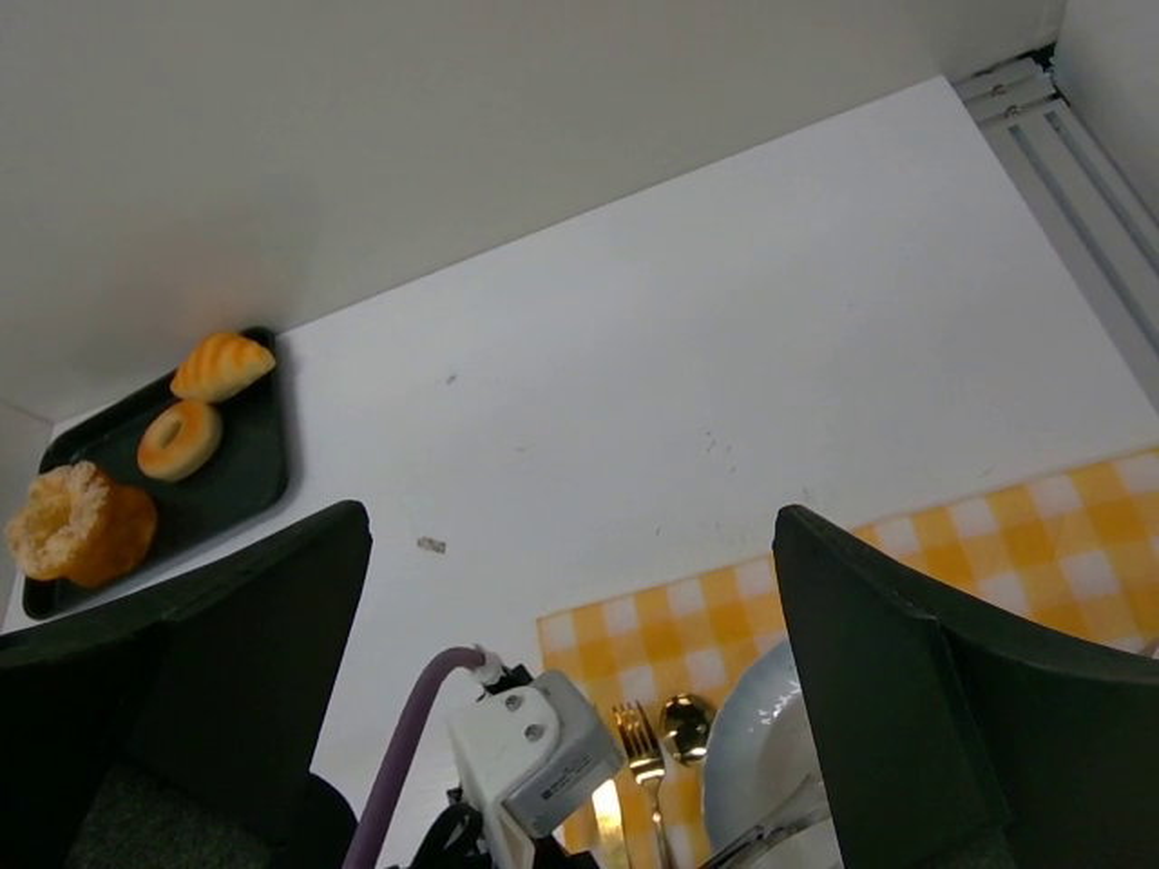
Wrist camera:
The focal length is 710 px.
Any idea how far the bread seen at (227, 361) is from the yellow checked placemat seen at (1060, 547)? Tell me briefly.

Estimated: 757 mm.

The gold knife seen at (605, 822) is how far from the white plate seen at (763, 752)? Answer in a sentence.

I'd say 122 mm.

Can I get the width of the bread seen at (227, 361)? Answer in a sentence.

My estimate is 66 mm.

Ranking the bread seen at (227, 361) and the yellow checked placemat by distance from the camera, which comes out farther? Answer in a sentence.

The bread sits farther back.

